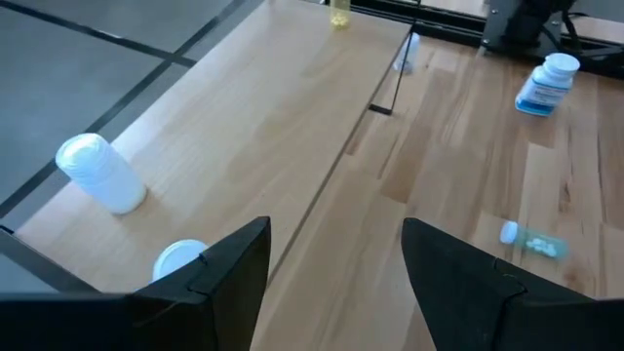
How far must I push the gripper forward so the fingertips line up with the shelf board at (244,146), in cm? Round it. Around 18 cm to go.
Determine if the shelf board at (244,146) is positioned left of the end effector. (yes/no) yes
